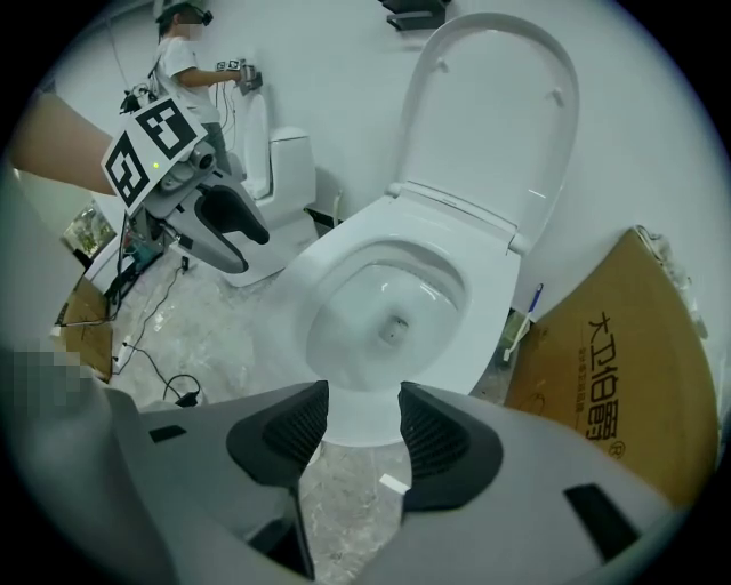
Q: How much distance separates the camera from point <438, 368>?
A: Around 0.199 meters.
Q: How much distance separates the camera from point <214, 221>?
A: Around 0.173 meters.
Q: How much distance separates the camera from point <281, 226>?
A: Around 0.755 meters.
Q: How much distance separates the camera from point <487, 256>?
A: Around 0.300 meters.
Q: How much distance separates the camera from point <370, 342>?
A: Around 0.496 meters.
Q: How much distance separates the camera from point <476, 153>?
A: Around 0.279 meters.
